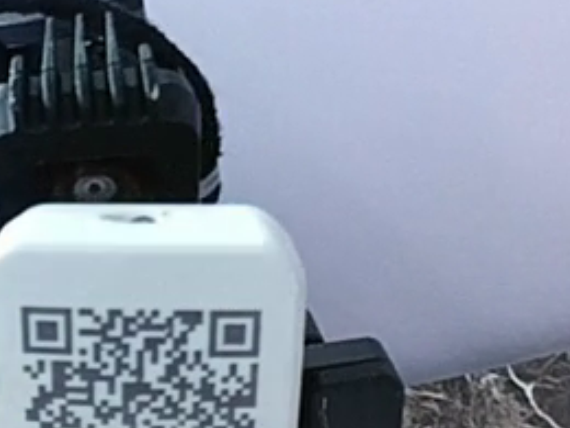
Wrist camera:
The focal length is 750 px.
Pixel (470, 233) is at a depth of 27.6 in.
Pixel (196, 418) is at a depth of 3.3 in.
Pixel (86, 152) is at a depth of 4.4 in.
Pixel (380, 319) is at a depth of 28.5 in.
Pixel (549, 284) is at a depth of 28.7 in.
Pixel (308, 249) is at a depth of 27.3 in.
